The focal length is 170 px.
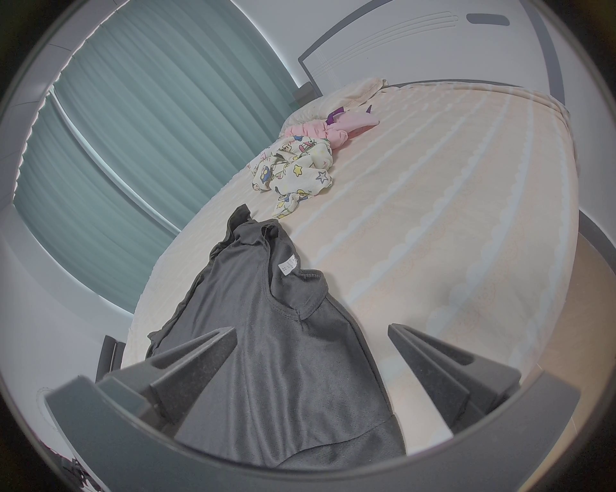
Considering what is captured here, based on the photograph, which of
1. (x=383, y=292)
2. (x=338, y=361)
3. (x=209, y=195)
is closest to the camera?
(x=338, y=361)

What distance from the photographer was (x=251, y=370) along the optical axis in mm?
160

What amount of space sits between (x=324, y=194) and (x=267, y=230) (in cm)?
12.8

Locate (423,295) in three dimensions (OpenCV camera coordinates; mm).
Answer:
(106, 45, 129)

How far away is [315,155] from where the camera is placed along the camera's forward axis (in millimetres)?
310

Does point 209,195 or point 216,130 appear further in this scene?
point 209,195

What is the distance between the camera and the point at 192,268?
0.476m

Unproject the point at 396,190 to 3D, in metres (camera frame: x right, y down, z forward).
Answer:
(0.130, -0.082, 0.220)

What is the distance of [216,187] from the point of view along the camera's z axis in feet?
4.607

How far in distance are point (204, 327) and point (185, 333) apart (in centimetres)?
8.5

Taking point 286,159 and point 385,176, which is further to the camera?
point 286,159

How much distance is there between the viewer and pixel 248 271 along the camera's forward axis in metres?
0.283

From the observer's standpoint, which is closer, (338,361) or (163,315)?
(338,361)

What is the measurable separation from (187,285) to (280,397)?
1.457 ft

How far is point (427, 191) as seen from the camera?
18.9cm

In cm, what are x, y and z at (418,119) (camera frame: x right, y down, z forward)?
(28.3, -32.5, 30.9)

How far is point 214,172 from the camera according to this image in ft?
4.344

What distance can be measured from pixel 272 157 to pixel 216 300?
0.379 m

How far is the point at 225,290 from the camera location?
0.943 ft

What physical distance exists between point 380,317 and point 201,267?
0.480 metres

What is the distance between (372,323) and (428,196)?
17.6 cm

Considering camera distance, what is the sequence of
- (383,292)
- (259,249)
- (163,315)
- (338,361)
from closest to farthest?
(338,361)
(383,292)
(259,249)
(163,315)

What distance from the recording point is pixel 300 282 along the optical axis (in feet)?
0.684
